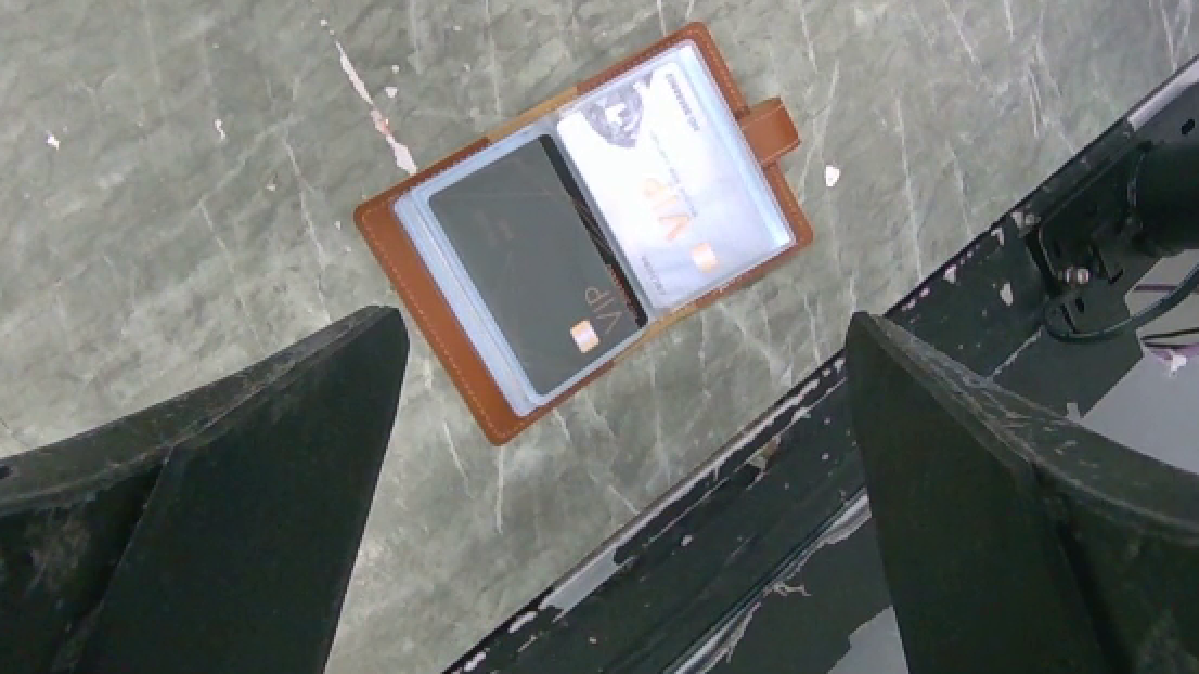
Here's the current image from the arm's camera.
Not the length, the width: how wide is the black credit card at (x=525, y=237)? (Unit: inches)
2.1
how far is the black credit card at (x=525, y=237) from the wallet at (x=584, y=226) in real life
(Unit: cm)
2.4
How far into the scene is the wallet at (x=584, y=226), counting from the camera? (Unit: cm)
32.8
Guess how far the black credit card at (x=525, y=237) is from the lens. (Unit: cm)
31.7
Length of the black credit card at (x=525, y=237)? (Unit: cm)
8.4
